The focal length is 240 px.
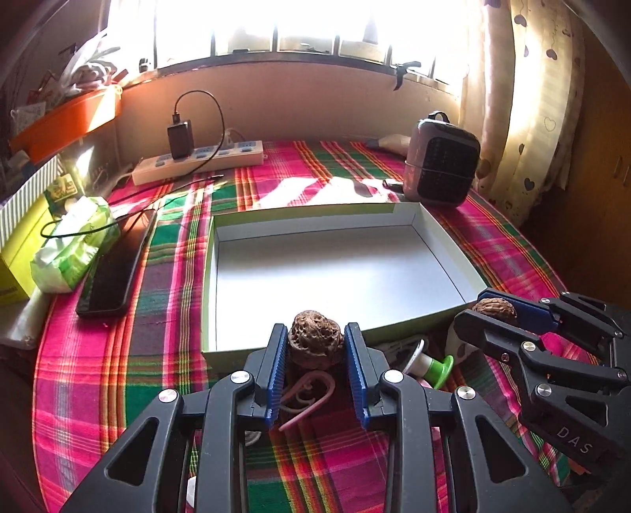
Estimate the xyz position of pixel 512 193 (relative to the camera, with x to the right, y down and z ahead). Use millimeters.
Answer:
(752, -287, 669)

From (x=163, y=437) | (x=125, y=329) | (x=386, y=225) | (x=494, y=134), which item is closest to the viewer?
(x=163, y=437)

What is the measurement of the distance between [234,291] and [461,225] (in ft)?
1.08

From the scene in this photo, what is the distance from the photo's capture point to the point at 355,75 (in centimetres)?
43.2

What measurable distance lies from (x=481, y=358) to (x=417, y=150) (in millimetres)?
272

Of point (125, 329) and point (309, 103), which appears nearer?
point (125, 329)

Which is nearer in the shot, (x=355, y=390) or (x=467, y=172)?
(x=355, y=390)

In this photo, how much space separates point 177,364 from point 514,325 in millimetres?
229

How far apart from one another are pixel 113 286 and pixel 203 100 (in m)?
0.45

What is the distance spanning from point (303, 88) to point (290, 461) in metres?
0.62

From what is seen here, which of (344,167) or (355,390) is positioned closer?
(355,390)

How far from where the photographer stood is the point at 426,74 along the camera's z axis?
45.3 cm

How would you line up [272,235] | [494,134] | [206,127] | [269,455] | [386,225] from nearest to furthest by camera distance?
[269,455] → [272,235] → [386,225] → [494,134] → [206,127]

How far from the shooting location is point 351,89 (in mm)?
456

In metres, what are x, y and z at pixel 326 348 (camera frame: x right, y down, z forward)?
(0.005, 0.036, 0.104)

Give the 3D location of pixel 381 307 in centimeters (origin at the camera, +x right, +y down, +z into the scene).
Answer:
(5.8, 3.5, 20.6)

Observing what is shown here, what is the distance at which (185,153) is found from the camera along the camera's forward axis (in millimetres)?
359

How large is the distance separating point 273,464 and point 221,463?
4.23 inches

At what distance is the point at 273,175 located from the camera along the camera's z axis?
0.37 meters

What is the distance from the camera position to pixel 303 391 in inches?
5.60

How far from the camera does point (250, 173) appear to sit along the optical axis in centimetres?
36.8

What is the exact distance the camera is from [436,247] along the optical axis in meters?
0.25

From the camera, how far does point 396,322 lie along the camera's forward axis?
0.15m
